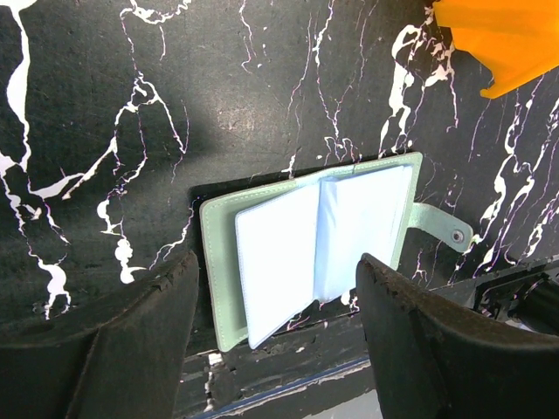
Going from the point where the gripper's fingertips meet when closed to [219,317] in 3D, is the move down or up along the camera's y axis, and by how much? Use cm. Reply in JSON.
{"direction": "down", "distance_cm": 4.5}

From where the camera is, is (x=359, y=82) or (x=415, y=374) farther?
(x=359, y=82)

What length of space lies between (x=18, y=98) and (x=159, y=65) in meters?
0.056

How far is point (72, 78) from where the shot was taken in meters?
0.152

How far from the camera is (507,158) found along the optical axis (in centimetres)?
31.6

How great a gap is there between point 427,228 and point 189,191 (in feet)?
0.603

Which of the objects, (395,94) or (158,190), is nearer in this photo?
(158,190)

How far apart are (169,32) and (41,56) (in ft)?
0.164

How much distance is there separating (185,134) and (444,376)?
15.3 cm

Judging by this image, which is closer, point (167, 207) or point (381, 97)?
point (167, 207)

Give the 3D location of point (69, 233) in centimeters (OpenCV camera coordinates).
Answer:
(-10.0, 1.1, 17.9)

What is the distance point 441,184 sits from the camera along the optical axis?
0.952 feet

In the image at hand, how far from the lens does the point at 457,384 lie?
6.4 cm

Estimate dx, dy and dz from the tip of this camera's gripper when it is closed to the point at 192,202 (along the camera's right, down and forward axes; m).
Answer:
(-0.044, -0.023, 0.052)

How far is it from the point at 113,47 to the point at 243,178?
0.288 feet

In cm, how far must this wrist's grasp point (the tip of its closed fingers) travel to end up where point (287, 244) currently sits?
7.9

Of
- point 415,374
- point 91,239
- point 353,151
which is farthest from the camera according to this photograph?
point 353,151

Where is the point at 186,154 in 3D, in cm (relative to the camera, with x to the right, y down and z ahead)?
(-4.6, -2.7, 18.8)

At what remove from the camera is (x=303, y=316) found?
0.942 feet

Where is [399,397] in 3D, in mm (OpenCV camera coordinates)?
(30, 48, 94)

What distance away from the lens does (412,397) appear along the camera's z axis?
85mm

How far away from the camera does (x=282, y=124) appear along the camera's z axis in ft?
0.671

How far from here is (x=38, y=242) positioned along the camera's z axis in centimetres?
17.4

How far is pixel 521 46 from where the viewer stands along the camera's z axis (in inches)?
7.09

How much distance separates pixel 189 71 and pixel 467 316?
0.487ft

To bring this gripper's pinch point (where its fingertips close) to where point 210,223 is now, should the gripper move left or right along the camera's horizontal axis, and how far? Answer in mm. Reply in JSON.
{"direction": "left", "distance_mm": 34}

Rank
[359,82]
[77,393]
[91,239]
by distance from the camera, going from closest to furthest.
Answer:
[77,393] < [91,239] < [359,82]
